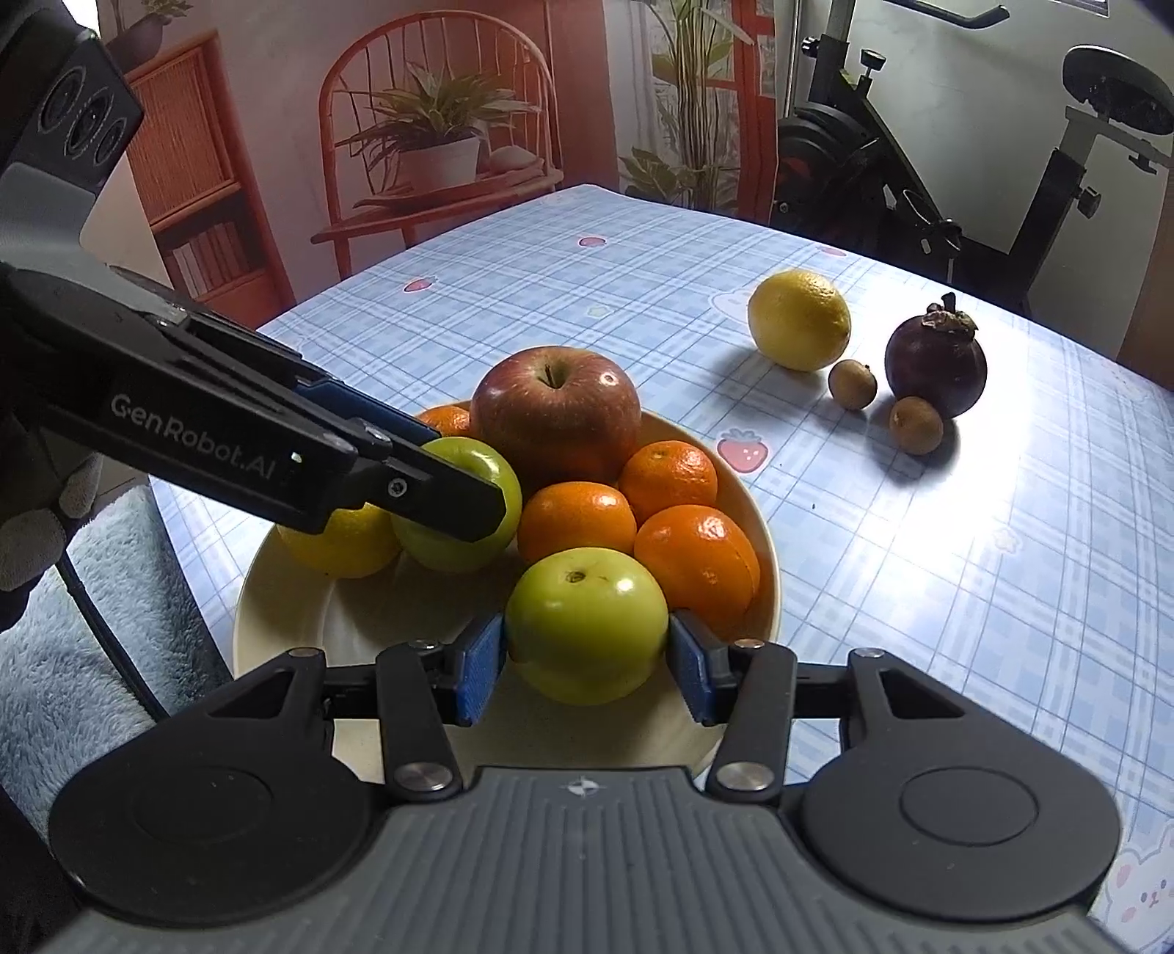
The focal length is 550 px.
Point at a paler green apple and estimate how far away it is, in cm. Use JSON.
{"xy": [585, 614], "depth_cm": 12.5}
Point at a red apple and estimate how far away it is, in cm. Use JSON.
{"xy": [560, 412], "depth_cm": 18.5}
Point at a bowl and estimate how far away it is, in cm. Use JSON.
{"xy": [291, 604], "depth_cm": 18.8}
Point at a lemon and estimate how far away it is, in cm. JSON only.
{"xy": [800, 323], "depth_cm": 25.9}
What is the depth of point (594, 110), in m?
0.82
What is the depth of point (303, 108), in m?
0.63
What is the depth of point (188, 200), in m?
0.63
